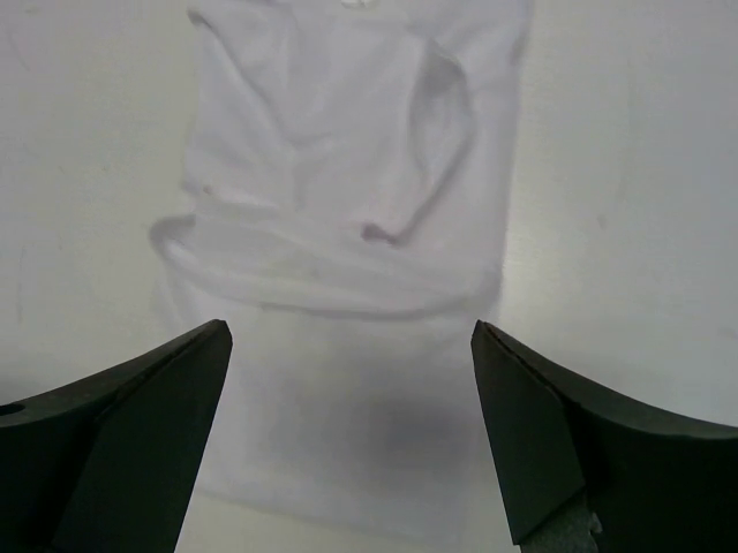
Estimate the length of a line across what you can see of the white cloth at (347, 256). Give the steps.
Physical size ~ 24.4 cm
Edge pixels: (152, 235), (499, 273)
Size in the image = sqrt((499 - 152)**2 + (273 - 235)**2) = 349 px
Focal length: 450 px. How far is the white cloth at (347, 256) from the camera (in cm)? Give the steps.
Depth = focal length * physical size / size in the image = 450 * 24.4 / 349 = 31.5 cm
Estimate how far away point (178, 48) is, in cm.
32.8
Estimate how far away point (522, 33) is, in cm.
29.2
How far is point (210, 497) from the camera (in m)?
0.309
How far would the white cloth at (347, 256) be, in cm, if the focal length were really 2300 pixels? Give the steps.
Depth = focal length * physical size / size in the image = 2300 * 24.4 / 349 = 160.8 cm
